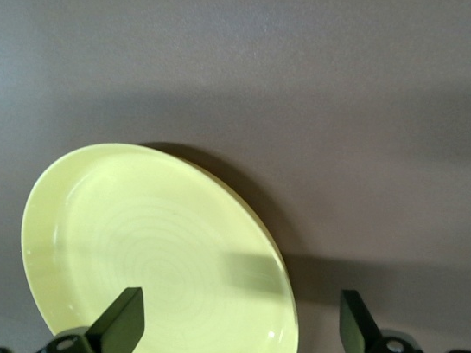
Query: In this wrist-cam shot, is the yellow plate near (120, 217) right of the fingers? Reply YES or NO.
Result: NO.
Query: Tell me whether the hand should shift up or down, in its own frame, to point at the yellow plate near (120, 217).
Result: Shift up.
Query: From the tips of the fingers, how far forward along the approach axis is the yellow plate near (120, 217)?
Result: Still 1.5 in.
